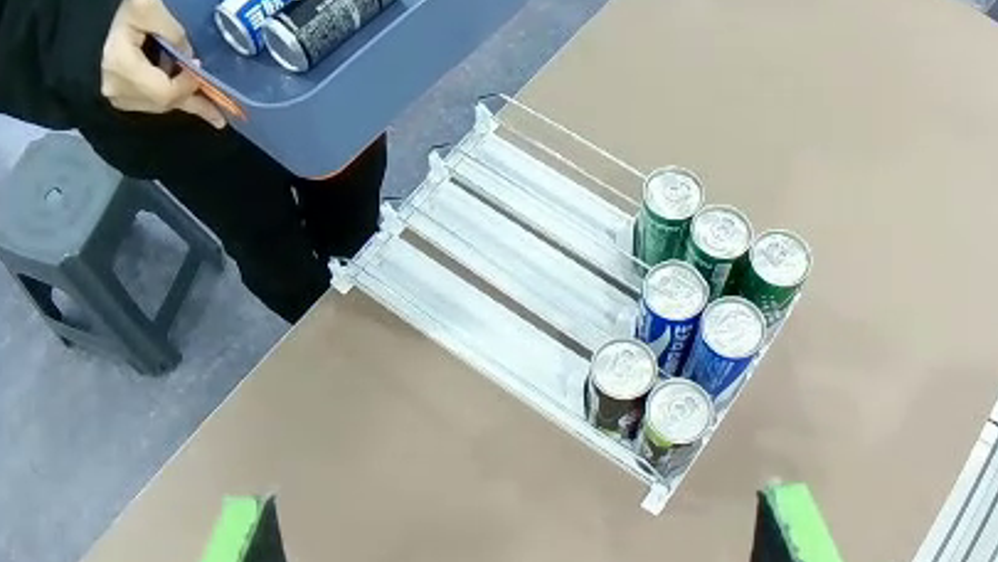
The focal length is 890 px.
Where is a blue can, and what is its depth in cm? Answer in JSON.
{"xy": [728, 346], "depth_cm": 66.1}
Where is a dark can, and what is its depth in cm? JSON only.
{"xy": [328, 16], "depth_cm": 66.5}
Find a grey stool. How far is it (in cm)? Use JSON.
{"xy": [65, 218], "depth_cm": 146.0}
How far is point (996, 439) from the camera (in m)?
0.877
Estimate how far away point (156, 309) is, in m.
1.799
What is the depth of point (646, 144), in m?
0.921
